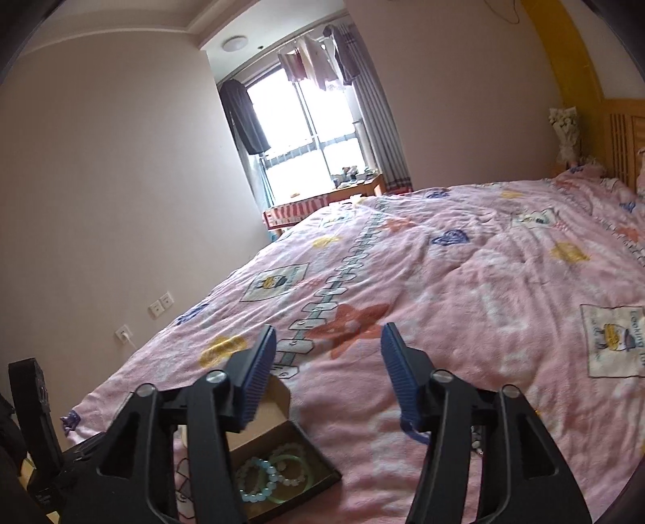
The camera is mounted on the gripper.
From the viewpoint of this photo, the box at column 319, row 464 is 22.8 centimeters away.
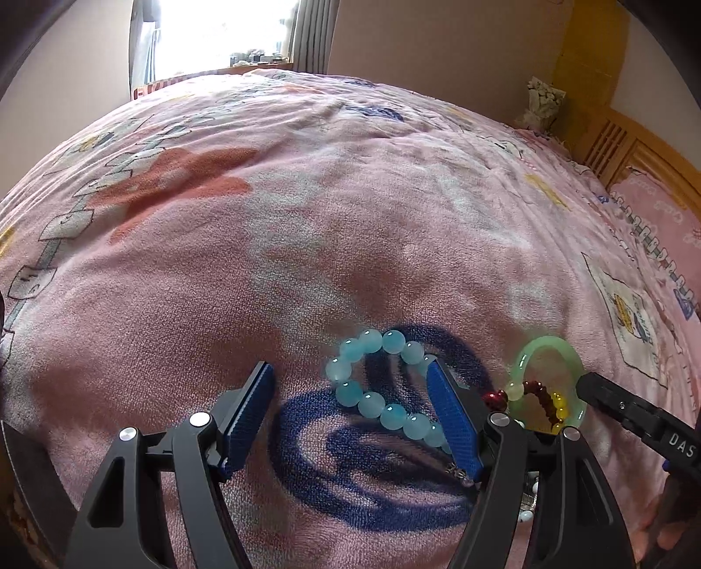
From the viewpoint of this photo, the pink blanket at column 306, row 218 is 16.5 centimeters away.
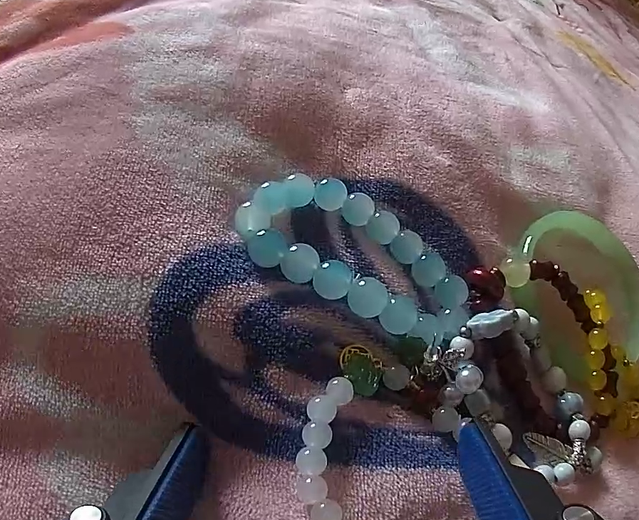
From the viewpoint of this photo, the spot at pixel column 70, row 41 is 18.6 centimeters away.
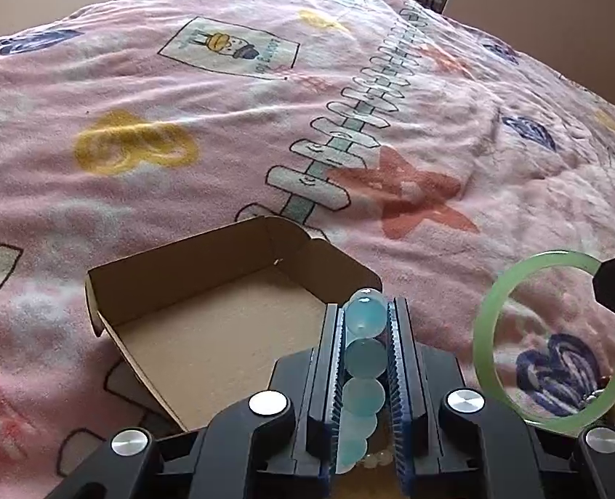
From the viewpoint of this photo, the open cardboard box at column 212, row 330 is 28.2 centimeters away.
